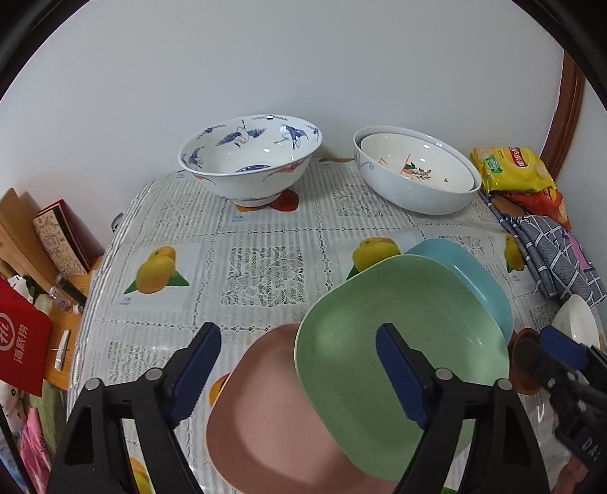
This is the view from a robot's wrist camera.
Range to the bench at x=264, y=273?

about 9.2 in

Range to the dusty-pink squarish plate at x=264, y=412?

about 5.6 in

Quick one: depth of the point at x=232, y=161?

about 13.1 in

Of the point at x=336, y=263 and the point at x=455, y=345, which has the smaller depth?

the point at x=455, y=345

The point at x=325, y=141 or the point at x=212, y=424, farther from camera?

the point at x=325, y=141

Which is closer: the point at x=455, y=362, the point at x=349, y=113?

the point at x=455, y=362

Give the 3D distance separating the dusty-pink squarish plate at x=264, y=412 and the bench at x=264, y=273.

about 5.2 in

